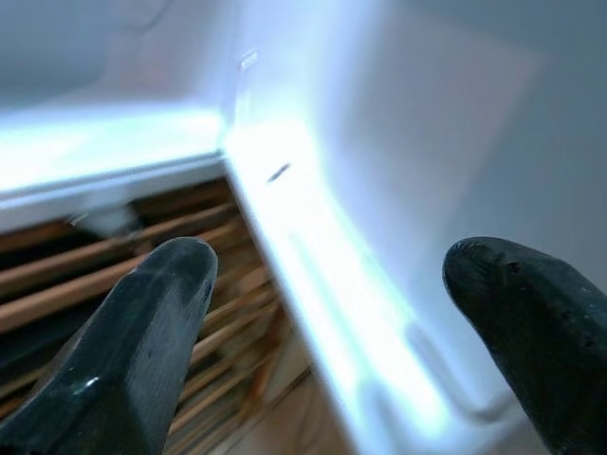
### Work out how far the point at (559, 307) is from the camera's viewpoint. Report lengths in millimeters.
About 64 mm.

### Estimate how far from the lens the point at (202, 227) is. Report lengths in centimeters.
33.0 cm, roughly.

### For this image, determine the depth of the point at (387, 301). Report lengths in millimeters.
Close to 230 mm.

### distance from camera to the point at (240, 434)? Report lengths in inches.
The camera is 33.1 in from the point at (240, 434).

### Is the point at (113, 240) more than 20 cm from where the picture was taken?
yes

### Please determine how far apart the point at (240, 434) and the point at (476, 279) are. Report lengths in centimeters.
About 90.1 cm.

